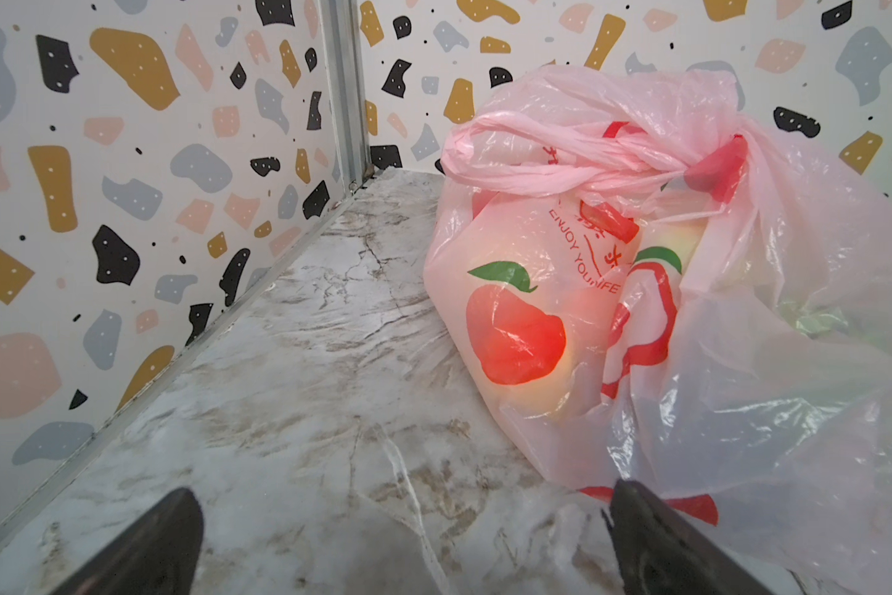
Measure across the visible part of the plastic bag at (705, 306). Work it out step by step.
Real size ≈ 19.3 cm
Edge pixels: (601, 497), (800, 136)
Size in the image = √((800 - 601)² + (497 - 136)²) = 412 px
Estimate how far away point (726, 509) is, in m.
0.157
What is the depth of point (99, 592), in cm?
6.7
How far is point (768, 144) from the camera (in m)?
0.208
